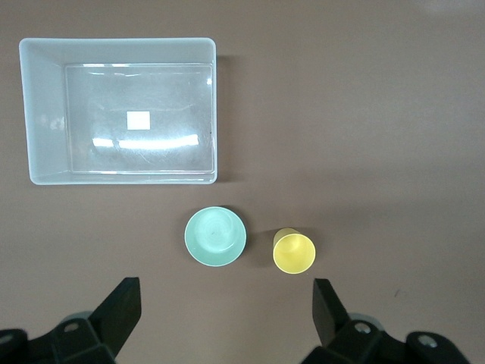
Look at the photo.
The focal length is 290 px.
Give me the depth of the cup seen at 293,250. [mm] Approx. 608 mm.
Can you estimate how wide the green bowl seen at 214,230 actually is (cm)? Approx. 12.2 cm.
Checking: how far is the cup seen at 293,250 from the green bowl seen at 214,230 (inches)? Approx. 6.6 in.
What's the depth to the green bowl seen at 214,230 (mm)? Approx. 612 mm.
